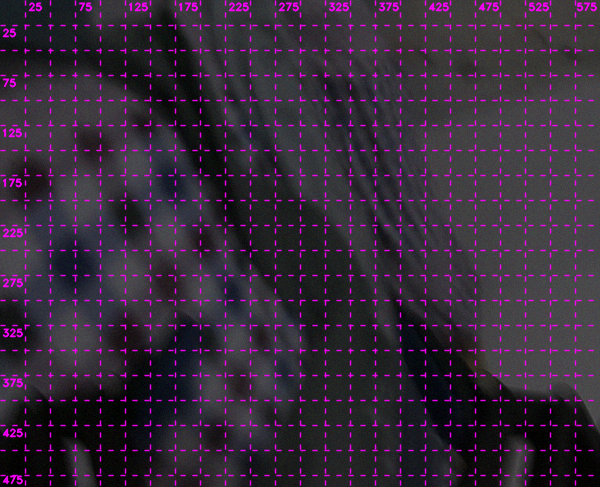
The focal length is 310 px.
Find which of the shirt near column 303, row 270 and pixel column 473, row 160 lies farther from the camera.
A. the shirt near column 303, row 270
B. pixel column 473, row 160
B
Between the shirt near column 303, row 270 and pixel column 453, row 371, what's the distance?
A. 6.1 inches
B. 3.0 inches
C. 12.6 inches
C
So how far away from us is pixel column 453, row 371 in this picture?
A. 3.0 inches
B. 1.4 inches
A
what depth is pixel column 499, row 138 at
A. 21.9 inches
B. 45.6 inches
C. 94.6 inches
B
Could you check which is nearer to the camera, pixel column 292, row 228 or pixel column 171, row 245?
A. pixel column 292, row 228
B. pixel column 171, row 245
B
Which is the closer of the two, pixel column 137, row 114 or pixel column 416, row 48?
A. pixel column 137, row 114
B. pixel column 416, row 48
A
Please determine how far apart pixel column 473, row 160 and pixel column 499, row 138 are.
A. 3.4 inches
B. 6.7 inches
B
